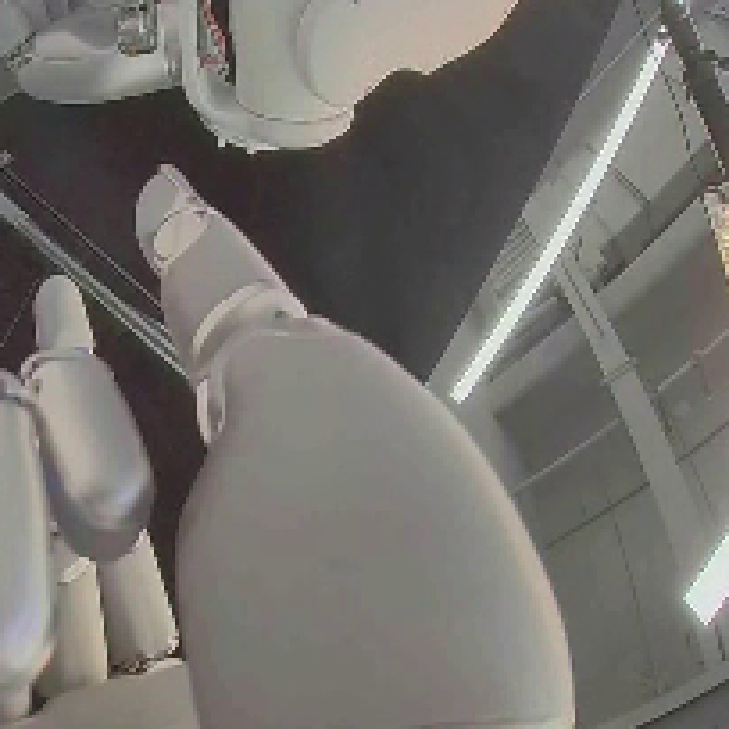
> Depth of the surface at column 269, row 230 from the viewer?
~115.5 centimetres
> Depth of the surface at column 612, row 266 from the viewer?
~324.1 centimetres
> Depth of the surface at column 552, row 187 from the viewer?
~355.2 centimetres
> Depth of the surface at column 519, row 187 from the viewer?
~136.7 centimetres
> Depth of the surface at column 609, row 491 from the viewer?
~267.1 centimetres
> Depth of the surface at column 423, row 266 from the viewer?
~132.2 centimetres
